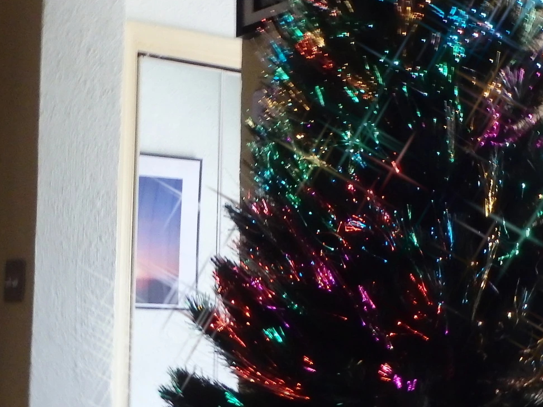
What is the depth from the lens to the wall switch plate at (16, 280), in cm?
235.0
